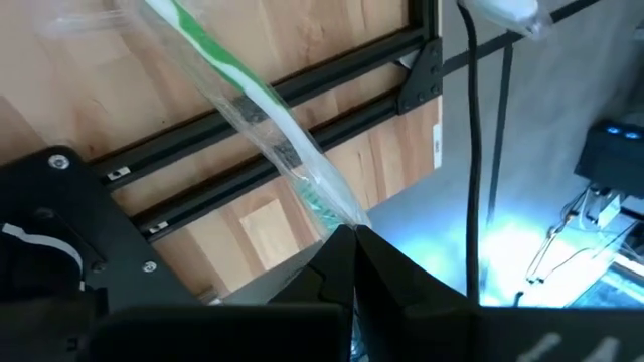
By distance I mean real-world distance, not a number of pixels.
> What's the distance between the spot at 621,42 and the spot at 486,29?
1.47 m
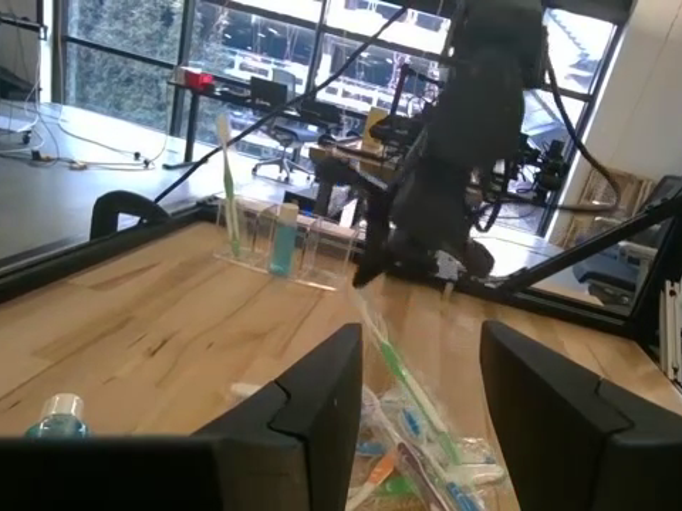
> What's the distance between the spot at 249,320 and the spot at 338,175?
0.20 m
